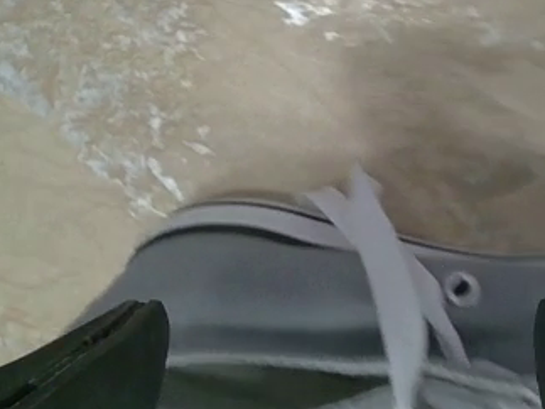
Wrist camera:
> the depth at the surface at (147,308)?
14.3 centimeters.
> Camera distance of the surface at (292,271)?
18.7 centimeters.
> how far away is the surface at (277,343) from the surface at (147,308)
4.5 centimeters.
